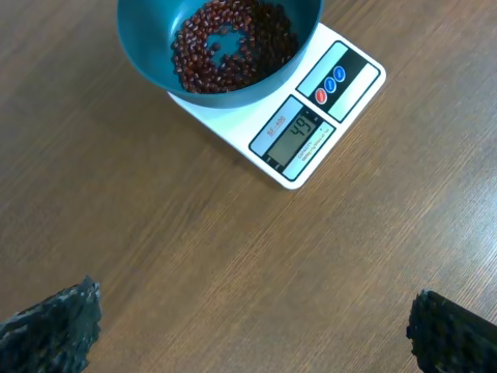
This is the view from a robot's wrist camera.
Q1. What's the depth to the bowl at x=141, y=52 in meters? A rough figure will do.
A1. about 0.29 metres

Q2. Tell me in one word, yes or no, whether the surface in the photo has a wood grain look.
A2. Yes

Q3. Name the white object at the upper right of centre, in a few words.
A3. A digital kitchen scale

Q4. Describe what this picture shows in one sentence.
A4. A blue-teal bowl holding small dark reddish-brown beans sits on a white digital scale on a brown wood-grain surface, with two dark gripper fingers at the lower corners.

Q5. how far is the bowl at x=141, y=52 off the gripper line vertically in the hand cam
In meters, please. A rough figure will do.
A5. up by 0.05 metres

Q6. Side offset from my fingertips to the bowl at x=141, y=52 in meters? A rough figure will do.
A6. left by 0.10 metres

